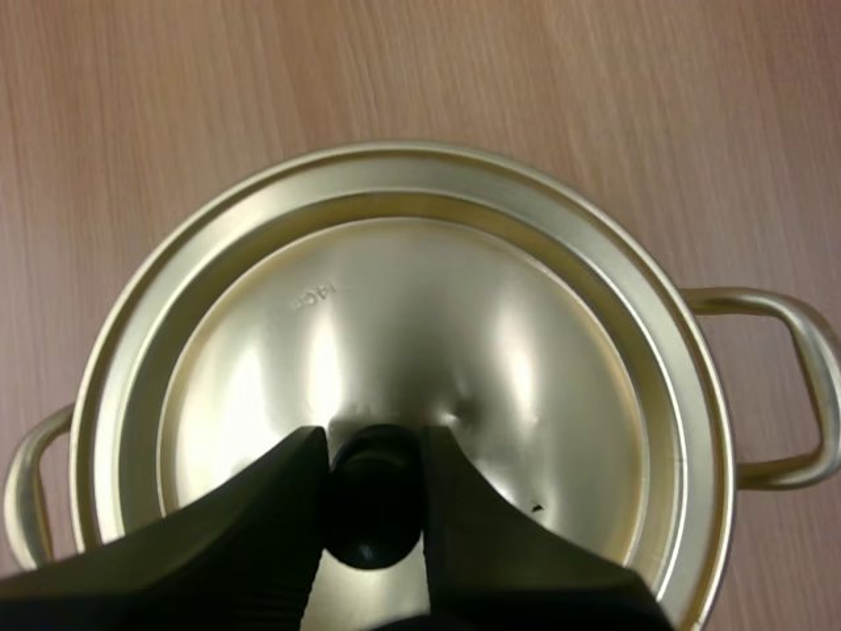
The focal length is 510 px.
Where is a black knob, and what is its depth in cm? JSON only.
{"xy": [375, 521], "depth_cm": 11.3}
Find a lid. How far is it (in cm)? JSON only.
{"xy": [421, 327], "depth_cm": 14.4}
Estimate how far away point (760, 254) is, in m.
0.217
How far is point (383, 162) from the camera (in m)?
0.141
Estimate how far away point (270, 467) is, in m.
0.100
